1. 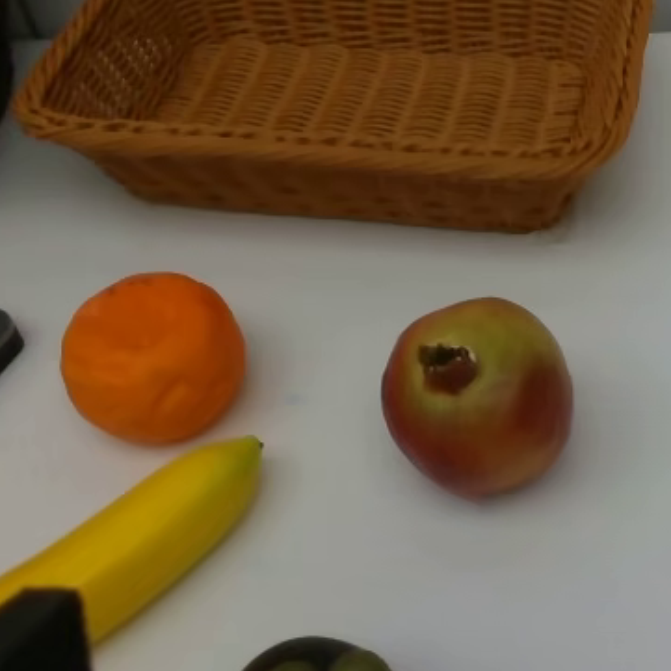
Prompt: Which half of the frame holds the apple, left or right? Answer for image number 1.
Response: right

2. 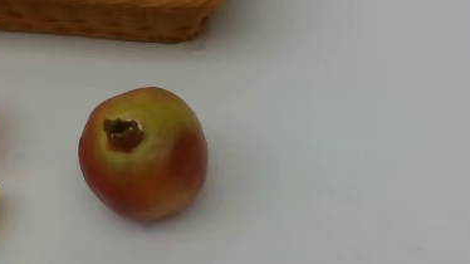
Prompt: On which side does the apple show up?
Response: left

